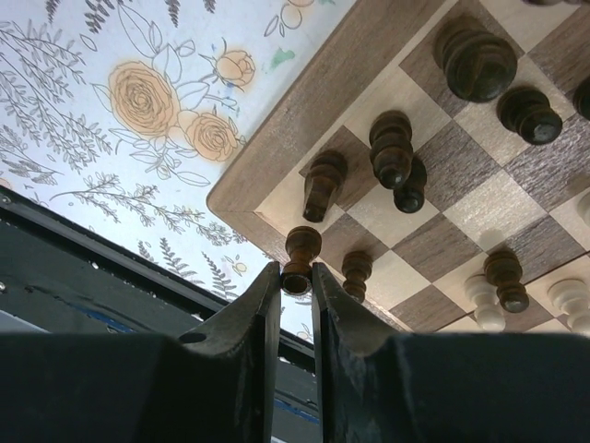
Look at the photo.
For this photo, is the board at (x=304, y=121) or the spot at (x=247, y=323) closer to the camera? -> It's the spot at (x=247, y=323).
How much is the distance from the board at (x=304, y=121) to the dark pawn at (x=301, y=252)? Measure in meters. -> Straight line: 0.056 m.
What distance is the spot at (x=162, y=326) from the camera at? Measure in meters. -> Approximately 0.298 m.
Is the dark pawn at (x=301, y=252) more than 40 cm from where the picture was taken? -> No.
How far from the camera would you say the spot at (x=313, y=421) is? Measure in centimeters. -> Maybe 32.8 cm.
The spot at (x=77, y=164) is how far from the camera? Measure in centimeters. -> Somewhere near 22.3 cm.
